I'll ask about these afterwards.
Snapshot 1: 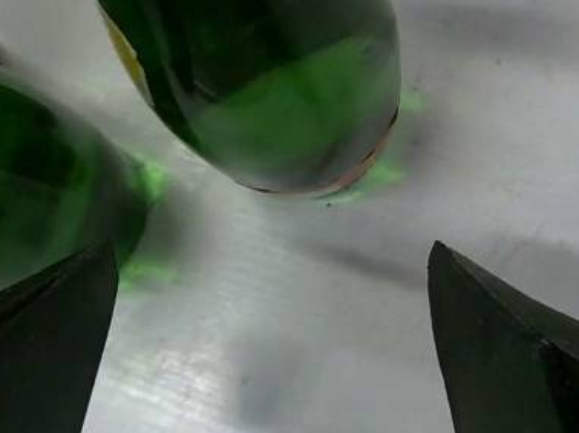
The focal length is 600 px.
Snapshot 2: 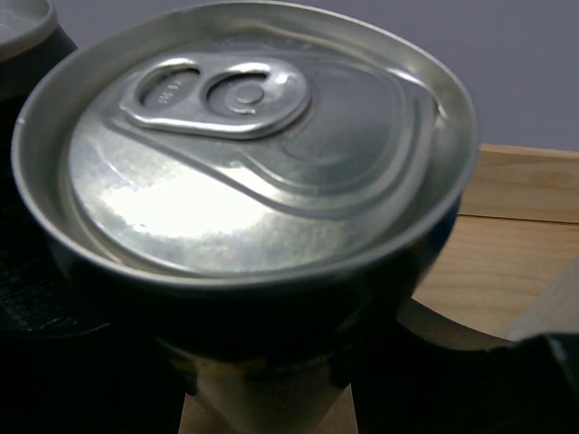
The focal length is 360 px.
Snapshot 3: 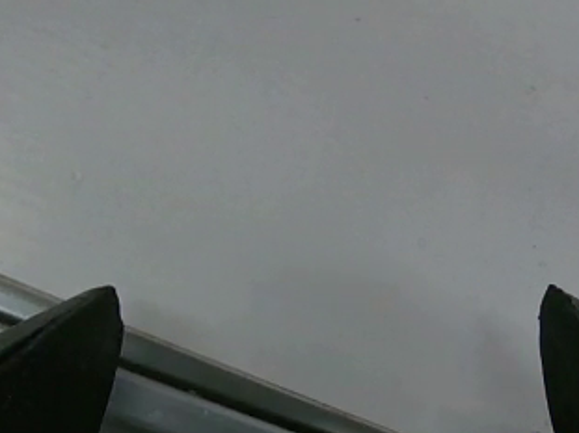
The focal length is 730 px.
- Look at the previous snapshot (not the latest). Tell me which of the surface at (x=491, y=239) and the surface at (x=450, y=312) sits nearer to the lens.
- From the camera's viewpoint, the closer of the surface at (x=491, y=239) and the surface at (x=450, y=312) is the surface at (x=450, y=312).
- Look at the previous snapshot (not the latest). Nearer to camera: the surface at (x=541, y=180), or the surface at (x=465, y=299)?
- Comparing the surface at (x=541, y=180) and the surface at (x=465, y=299), the smaller distance from the camera belongs to the surface at (x=465, y=299).
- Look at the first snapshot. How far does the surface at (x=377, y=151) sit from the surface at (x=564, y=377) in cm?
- The Euclidean distance from the surface at (x=564, y=377) to the surface at (x=377, y=151) measures 11.4 centimeters.
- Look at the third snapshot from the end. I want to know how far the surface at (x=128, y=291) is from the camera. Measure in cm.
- The surface at (x=128, y=291) has a depth from the camera of 22.7 centimeters.
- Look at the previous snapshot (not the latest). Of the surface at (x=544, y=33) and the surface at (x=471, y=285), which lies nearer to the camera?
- Comparing the surface at (x=544, y=33) and the surface at (x=471, y=285), the smaller distance from the camera belongs to the surface at (x=471, y=285).
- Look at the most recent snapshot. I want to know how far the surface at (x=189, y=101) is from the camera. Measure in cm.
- The z-distance from the camera to the surface at (x=189, y=101) is 20.1 centimeters.
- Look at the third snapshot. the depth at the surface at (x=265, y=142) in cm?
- The scene depth at the surface at (x=265, y=142) is 20.4 centimeters.
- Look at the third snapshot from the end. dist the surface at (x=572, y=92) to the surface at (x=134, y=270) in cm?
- The direct distance between the surface at (x=572, y=92) and the surface at (x=134, y=270) works out to 17.1 centimeters.
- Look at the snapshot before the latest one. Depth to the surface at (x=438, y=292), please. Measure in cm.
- The z-distance from the camera to the surface at (x=438, y=292) is 20.6 centimeters.
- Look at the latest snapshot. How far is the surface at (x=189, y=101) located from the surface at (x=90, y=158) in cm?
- The 3D distance between the surface at (x=189, y=101) and the surface at (x=90, y=158) comes to 3.1 centimeters.
